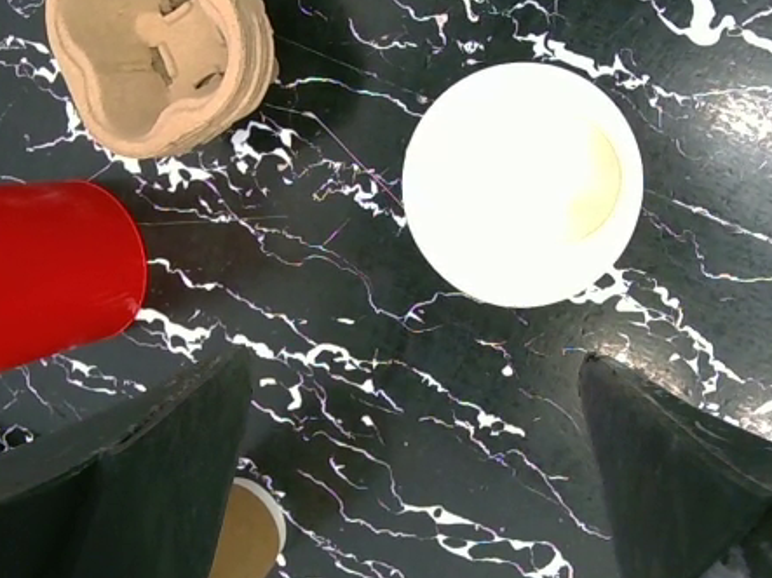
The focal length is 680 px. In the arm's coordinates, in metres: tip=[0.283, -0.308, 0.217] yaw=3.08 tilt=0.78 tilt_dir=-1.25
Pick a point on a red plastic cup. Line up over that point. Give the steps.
Red plastic cup: pixel (4, 277)
Spot straight below the gripper: (517, 291)
Error right in the picture ~ -0.261 m
Error up in the picture ~ -0.011 m (as if seen from straight overhead; perspective puts the point's pixel above the landing spot)
Picture right, in the arm's axes = (cos(yaw), sin(yaw)) = (cos(3.08), sin(3.08)) = (-0.998, 0.062)
Picture up, in the arm's axes = (-sin(yaw), cos(yaw)) = (-0.062, -0.998)
Move = error right * picture right + error up * picture up = -0.261 * (-0.998, 0.062) + (-0.011) * (-0.062, -0.998) = (0.261, -0.005) m
New position = tip + move = (0.283, -0.308) + (0.261, -0.005) = (0.544, -0.313) m
Length of the move = sqrt(0.261**2 + (-0.005)**2) = 0.261 m
Lined up already (within 0.02 m)? 0.261 >= 0.02, so no
